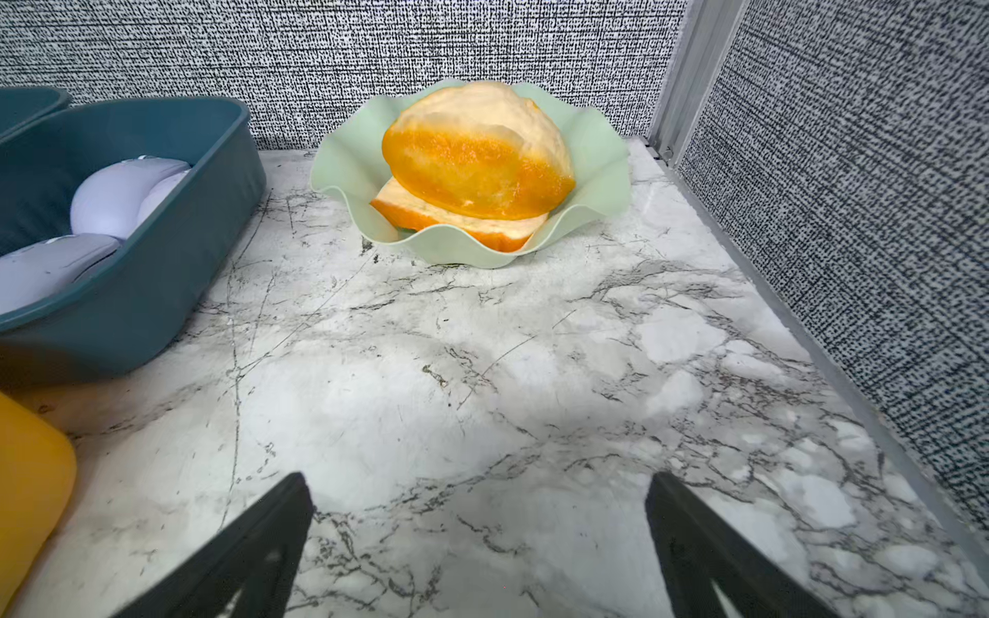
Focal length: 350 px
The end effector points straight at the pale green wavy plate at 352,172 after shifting 99 millimeters to the left and 53 millimeters up.
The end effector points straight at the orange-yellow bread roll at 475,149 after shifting 7 millimeters to the left and 70 millimeters up.
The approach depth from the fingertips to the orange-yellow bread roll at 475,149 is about 177 millimeters.
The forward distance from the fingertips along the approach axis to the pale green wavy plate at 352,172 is 205 millimeters.
